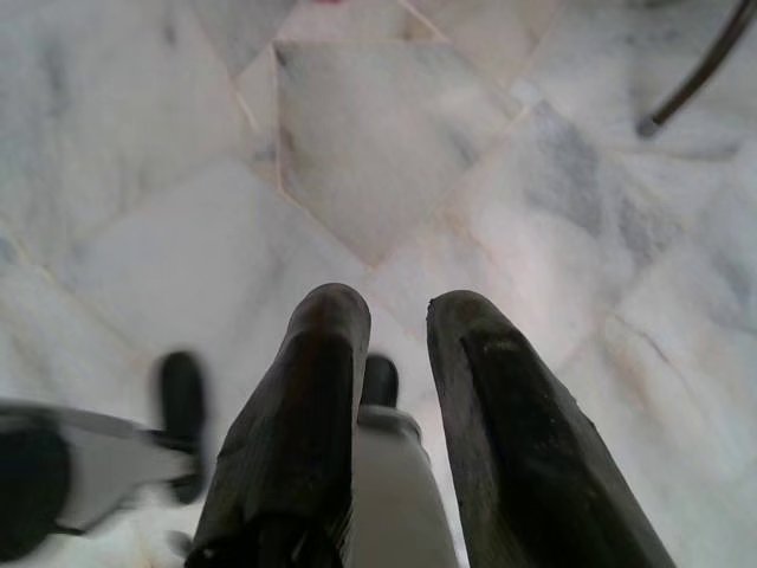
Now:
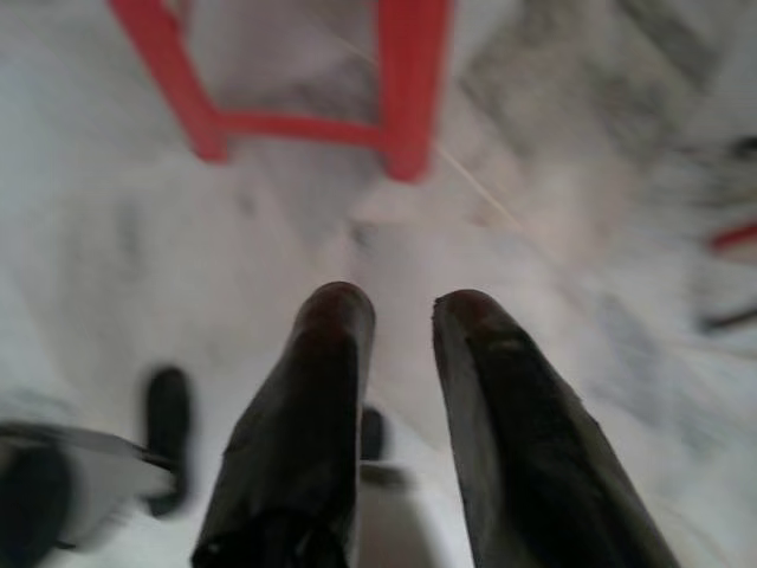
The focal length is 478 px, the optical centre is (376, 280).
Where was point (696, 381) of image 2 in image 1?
[636, 185]
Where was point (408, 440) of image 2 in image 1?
[343, 256]
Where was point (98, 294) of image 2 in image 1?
[25, 132]
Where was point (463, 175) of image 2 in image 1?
out of view
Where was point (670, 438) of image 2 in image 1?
[611, 242]
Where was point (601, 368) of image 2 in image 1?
[538, 176]
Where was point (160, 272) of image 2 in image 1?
[85, 107]
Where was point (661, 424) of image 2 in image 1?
[602, 228]
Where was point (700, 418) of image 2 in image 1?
[642, 221]
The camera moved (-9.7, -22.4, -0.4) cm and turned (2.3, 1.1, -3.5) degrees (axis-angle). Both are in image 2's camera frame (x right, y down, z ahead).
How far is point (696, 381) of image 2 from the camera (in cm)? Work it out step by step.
Same point in image 1: (636, 185)
Lens distortion: small
Without the rotation = (636, 185) rotated by (-2.3, -1.1, 3.5) degrees = (627, 221)
Disparity in y = 221 - 381 = -160 px
Pixels from centre = 221 - 280 = -59 px
Depth = (focal length · move down - pixels from centre · move ahead) / disparity = (478 · (-22.4) - (-59) · (-0.4)) / (-160) = (-10707.2 - 23.6) / (-160) = -10730.8 / (-160) = 67.1 cm
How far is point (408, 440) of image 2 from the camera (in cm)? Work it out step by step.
Same point in image 1: (343, 256)
Lens distortion: small
Without the rotation = (343, 256) rotated by (-2.3, -1.1, 3.5) degrees = (335, 273)
Disparity in y = 273 - 440 = -167 px
Pixels from centre = 273 - 280 = -7 px
Depth = (focal length · move down - pixels from centre · move ahead) / disparity = (478 · (-22.4) - (-7) · (-0.4)) / (-167) = (-10707.2 - 2.8) / (-167) = -10710 / (-167) = 64.1 cm
